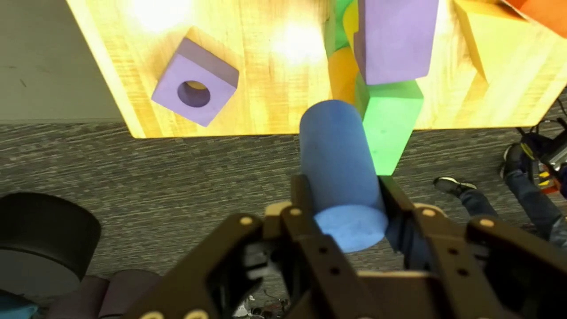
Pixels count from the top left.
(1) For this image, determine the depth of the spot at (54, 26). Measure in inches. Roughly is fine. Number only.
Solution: 57
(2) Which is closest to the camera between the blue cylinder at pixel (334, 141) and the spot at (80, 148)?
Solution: blue cylinder at pixel (334, 141)
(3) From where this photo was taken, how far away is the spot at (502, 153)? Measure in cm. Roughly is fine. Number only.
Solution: 212
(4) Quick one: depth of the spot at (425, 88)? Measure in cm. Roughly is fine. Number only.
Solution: 43
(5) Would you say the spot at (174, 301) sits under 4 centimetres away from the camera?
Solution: No.
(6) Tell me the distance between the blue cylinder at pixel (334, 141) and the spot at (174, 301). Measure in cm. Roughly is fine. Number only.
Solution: 11
